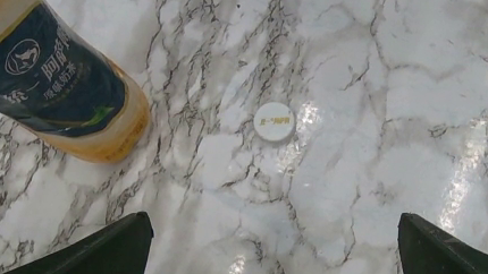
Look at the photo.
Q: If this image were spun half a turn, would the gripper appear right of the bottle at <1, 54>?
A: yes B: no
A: B
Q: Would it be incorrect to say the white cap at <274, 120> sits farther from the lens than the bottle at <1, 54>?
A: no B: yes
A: A
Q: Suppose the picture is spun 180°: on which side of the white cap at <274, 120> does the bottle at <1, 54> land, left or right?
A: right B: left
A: A
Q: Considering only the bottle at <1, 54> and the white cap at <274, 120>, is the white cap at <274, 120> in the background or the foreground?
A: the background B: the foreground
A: A
